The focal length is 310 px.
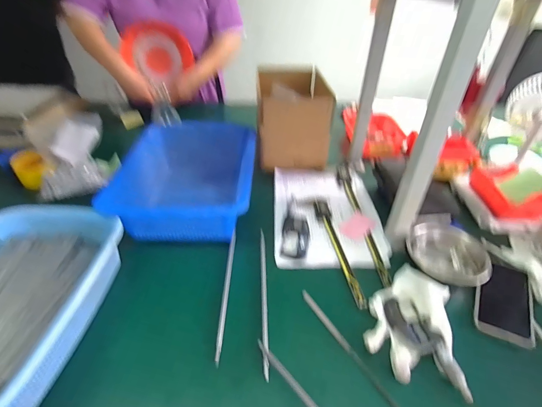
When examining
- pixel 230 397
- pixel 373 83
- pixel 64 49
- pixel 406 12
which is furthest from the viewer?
pixel 64 49

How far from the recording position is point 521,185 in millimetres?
715

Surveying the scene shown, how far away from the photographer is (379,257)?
22.07 inches

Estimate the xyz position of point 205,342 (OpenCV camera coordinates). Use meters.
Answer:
(-0.094, 0.200, 0.441)

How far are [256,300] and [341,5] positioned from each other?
1.01 m

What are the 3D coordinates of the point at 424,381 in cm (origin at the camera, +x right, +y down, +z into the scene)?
(20.1, 23.3, 40.0)

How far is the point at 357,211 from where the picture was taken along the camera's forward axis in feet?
2.18

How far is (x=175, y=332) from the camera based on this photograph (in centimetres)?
46.1

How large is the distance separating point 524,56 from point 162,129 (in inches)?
60.02

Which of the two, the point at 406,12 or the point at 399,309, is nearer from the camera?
the point at 399,309

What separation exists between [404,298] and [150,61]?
3.041 feet

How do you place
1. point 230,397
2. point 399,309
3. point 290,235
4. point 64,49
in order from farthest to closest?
point 64,49
point 290,235
point 399,309
point 230,397

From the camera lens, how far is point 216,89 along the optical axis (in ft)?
3.68

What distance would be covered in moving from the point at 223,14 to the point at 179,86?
251 mm

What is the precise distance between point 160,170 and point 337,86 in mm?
771

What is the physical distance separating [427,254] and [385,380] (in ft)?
0.78

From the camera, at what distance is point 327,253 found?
0.57 m

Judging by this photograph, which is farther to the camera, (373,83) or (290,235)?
(373,83)

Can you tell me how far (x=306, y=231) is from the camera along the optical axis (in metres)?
0.61

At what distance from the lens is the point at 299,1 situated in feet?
3.43

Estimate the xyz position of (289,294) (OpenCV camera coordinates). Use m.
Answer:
(0.030, 0.152, 0.510)

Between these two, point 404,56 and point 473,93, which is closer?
point 473,93

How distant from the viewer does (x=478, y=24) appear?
1.145 ft
